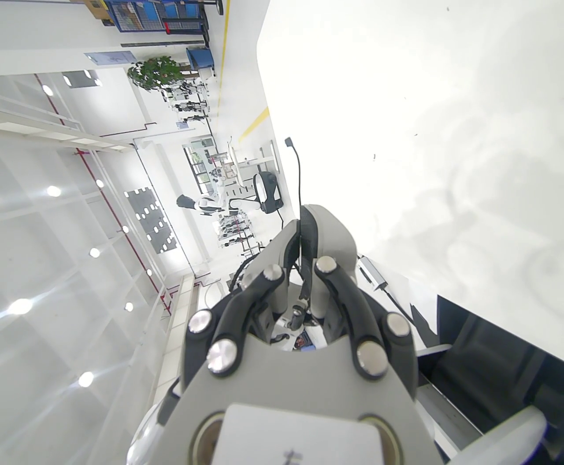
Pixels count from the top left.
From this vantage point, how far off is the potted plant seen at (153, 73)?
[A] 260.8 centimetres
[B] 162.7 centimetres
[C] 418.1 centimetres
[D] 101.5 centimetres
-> [C] 418.1 centimetres
